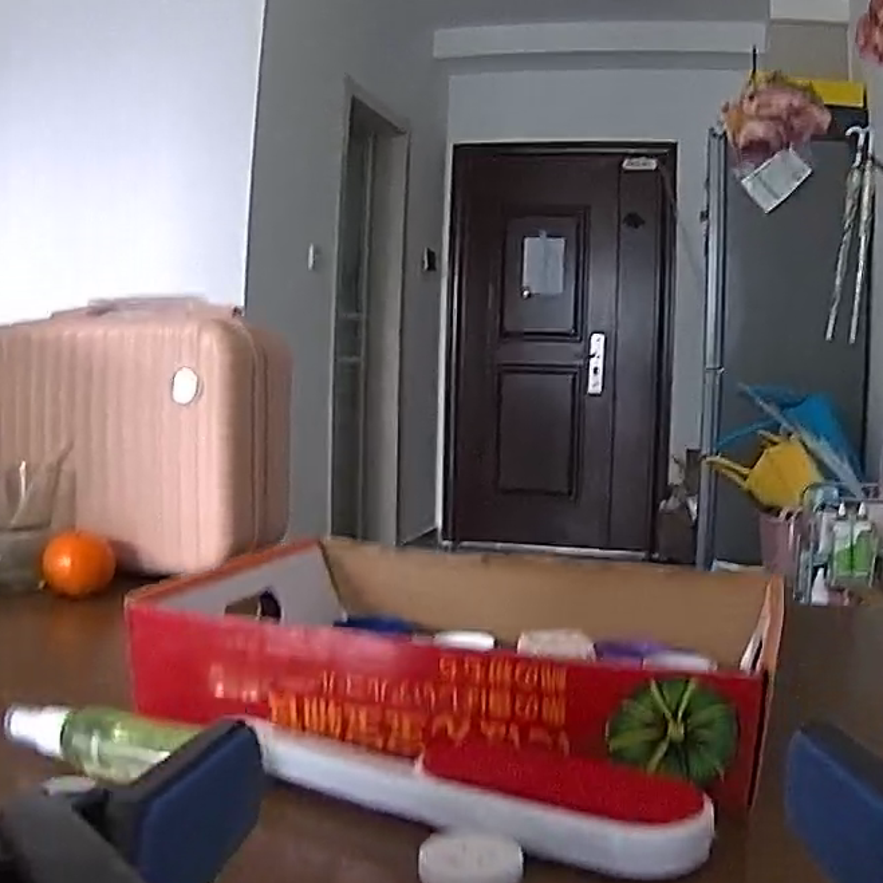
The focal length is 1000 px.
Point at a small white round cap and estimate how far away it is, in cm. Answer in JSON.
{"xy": [472, 864], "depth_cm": 35.8}
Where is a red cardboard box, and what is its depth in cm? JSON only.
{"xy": [445, 694], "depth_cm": 44.6}
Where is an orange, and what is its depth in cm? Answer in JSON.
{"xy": [77, 563], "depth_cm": 76.6}
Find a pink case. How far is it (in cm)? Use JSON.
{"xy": [123, 433], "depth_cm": 82.7}
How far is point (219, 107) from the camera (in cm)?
297.0
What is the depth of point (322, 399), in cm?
377.6
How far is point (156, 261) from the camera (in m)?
3.063
